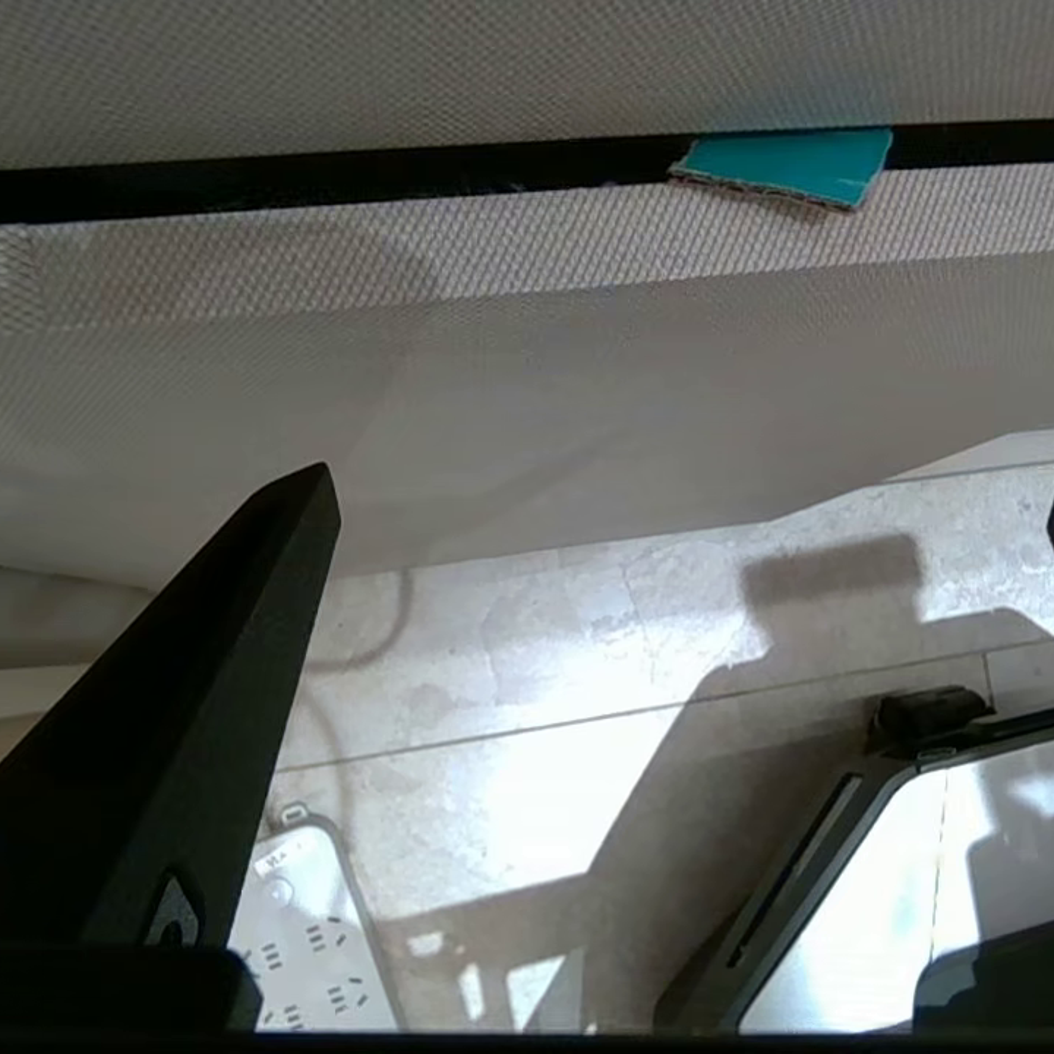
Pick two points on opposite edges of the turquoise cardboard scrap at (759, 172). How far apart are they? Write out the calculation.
Real span ≈ 3.2 cm
Edges: (675, 176), (880, 168)
Apparent span = √((880 - 675)² + (176 - 168)²) = 205 px
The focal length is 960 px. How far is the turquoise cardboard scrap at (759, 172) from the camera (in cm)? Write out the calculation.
Depth = focal length × real span / apparent span = 960 × 3.2 / 205 = 15.0 cm
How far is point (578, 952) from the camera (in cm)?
71.6
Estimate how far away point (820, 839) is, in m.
0.512
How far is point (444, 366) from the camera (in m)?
0.181
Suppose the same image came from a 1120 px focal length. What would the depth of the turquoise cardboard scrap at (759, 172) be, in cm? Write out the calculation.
Depth = focal length × real span / apparent span = 1120 × 3.2 / 205 = 17.5 cm
